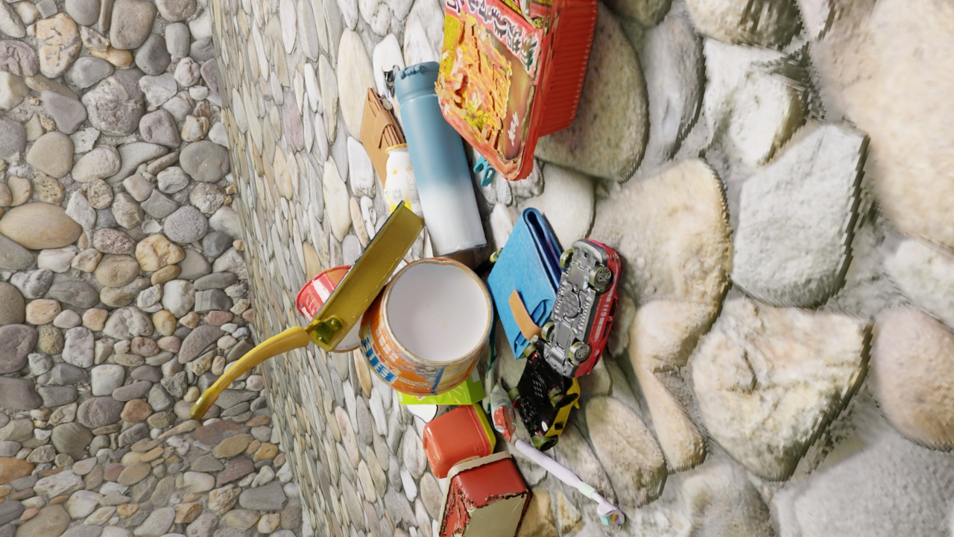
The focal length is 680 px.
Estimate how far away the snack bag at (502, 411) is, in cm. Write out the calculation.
Edge pixels: (495, 383), (510, 440)
Actual span: about 6.7 cm
Span in pixels = sqrt((510 - 495)^2 + (440 - 383)^2) = 59 px
Depth = focal length * actual span / span in pixels = 680 * 6.7 / 59 = 77.2 cm
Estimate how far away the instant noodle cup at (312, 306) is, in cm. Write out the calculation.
Edge pixels: (335, 266), (335, 352)
Actual span: about 15.5 cm
Span in pixels = 352 - 266 = 86 px
Depth = focal length * actual span / span in pixels = 680 * 15.5 / 86 = 122.6 cm
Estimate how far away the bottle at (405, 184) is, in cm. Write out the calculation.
Edge pixels: (403, 143), (419, 216)
Actual span: about 9.7 cm
Span in pixels = sqrt((419 - 403)^2 + (216 - 143)^2) = 75 px
Depth = focal length * actual span / span in pixels = 680 * 9.7 / 75 = 87.9 cm
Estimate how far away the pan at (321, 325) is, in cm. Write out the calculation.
Edge pixels: (194, 419), (412, 211)
Actual span: about 32.4 cm
Span in pixels = sqrt((412 - 194)^2 + (419 - 211)^2) = 301 px
Depth = focal length * actual span / span in pixels = 680 * 32.4 / 301 = 73.2 cm
